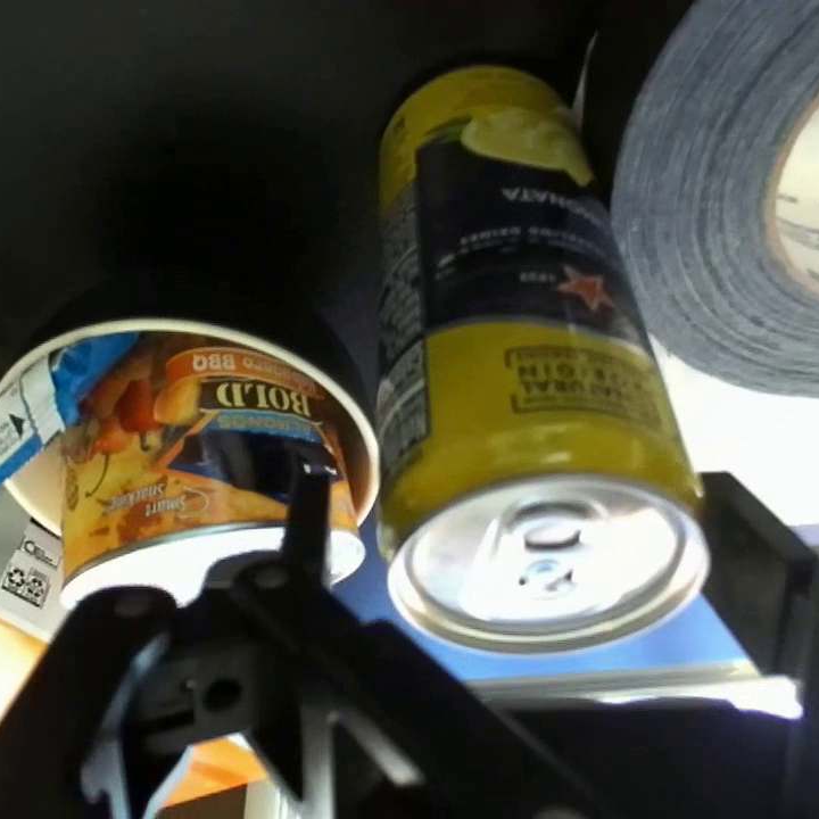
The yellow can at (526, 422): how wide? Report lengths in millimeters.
Approximately 50 mm.
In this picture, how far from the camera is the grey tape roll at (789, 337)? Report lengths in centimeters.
Maybe 23.0 cm.
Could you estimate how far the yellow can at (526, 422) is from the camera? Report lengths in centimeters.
Its depth is about 13.6 cm.
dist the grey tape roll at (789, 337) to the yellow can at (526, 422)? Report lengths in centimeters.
Best guess: 13.3 cm.
